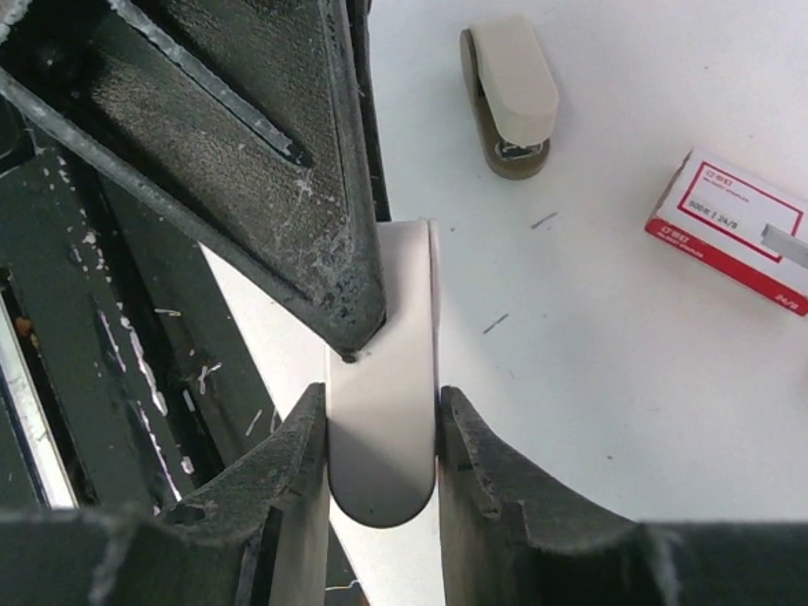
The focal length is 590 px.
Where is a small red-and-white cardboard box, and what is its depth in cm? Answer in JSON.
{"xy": [722, 204], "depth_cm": 22.5}
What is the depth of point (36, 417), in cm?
24.6
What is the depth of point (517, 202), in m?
0.25
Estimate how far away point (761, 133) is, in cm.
24.8
